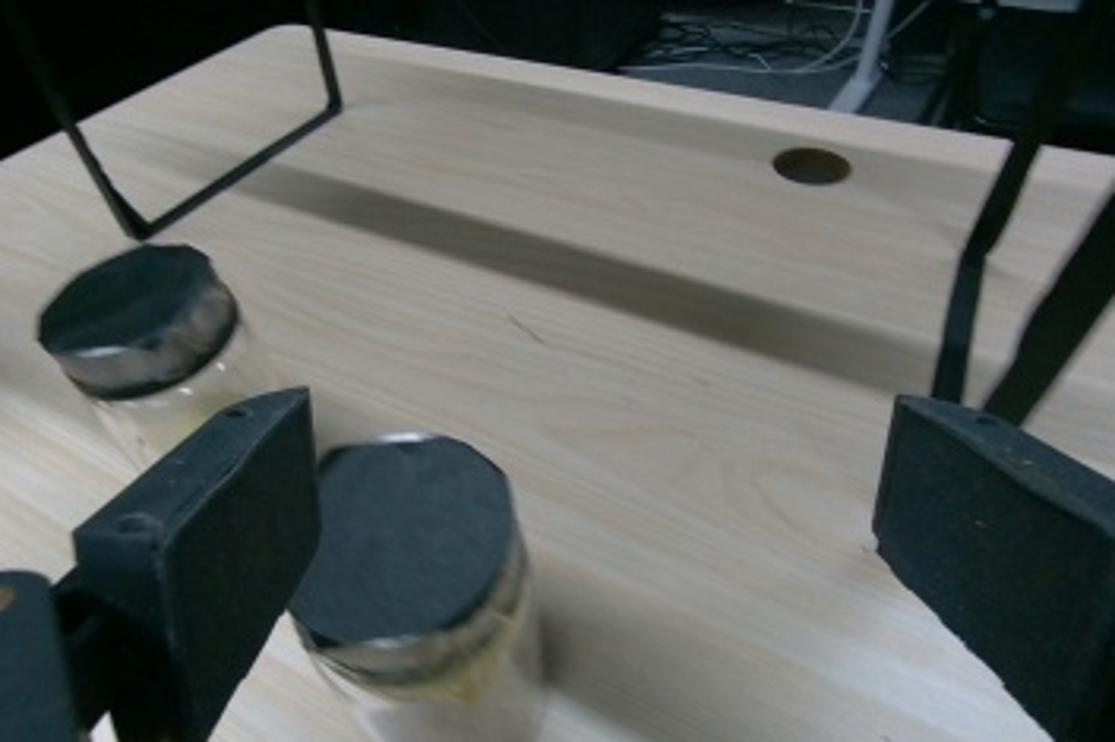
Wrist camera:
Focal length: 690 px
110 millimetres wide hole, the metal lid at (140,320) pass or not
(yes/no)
yes
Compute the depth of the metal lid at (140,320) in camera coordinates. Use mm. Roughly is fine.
From where the picture was taken, the metal lid at (140,320) is about 204 millimetres away.
